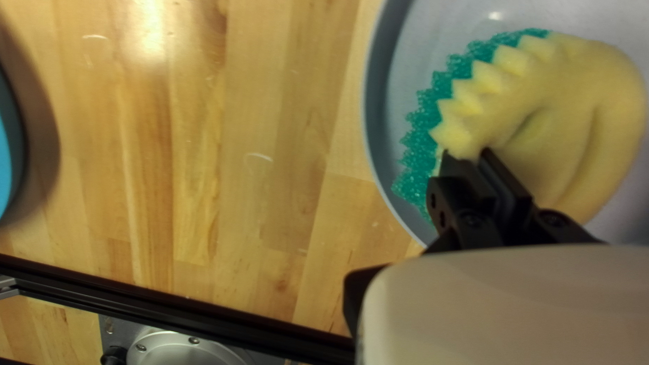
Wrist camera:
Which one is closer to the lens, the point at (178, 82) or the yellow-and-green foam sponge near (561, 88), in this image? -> The yellow-and-green foam sponge near (561, 88)
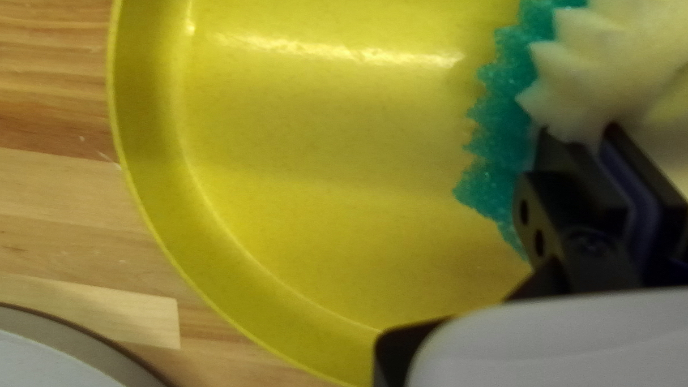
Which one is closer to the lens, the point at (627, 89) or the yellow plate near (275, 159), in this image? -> The point at (627, 89)
